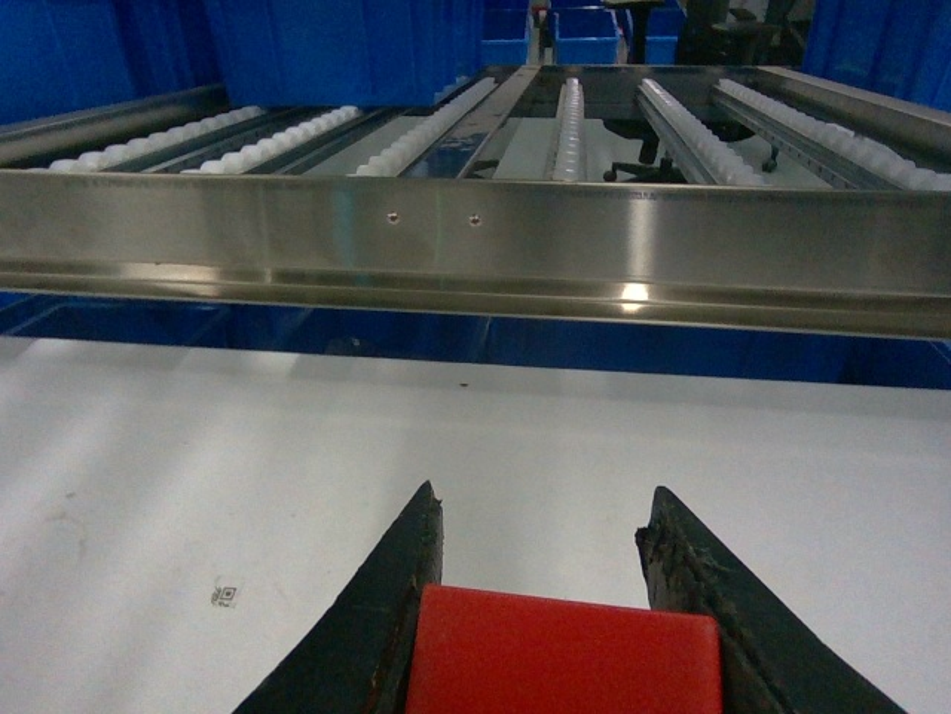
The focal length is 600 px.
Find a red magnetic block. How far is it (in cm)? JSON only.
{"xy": [494, 653], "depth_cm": 6.5}
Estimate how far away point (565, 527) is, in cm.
39.4
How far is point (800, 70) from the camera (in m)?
1.117
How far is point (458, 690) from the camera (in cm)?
6.2
